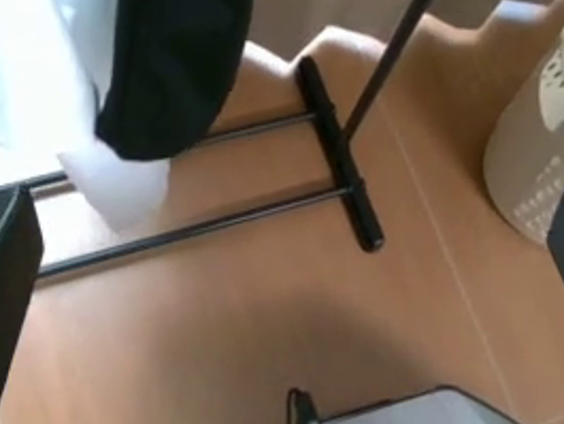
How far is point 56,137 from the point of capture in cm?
48.5

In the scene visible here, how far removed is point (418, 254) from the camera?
51.55 inches

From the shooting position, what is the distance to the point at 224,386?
45.72 inches

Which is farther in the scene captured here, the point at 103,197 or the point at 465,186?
the point at 465,186

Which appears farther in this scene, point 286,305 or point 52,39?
point 286,305

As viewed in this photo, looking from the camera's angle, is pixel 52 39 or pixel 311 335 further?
pixel 311 335

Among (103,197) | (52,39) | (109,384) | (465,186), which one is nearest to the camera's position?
(52,39)

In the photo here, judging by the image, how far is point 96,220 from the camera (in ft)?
3.998

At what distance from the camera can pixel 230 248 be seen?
4.105 feet

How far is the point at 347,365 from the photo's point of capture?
3.973ft

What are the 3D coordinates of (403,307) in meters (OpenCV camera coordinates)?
(0.217, 0.173, 1.266)

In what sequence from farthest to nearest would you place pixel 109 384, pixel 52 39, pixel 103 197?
pixel 109 384 > pixel 103 197 > pixel 52 39

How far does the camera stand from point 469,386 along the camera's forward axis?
1238mm

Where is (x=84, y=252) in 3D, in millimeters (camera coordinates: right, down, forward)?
(-348, 70, 1196)

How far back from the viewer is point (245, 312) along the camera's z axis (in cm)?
121.3

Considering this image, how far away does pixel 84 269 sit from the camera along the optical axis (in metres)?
1.189

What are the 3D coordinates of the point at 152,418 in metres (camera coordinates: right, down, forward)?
(-0.216, 0.340, 1.121)

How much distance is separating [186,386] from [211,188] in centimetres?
35.9

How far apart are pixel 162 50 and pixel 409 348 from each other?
923mm

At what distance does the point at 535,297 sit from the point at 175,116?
1020 mm

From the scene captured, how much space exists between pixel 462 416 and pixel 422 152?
1.954ft

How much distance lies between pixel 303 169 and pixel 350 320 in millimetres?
298

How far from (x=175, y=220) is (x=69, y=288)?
220mm
